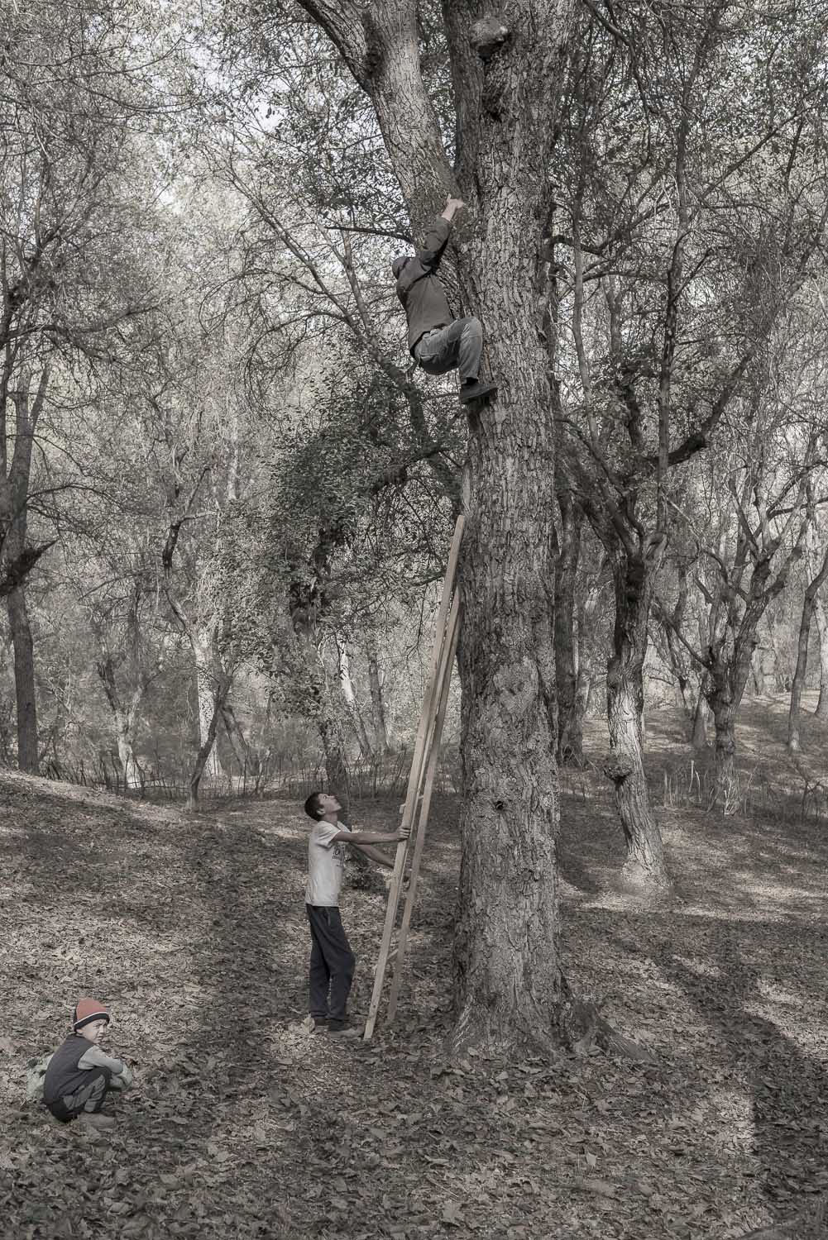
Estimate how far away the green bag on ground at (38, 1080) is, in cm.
485.9
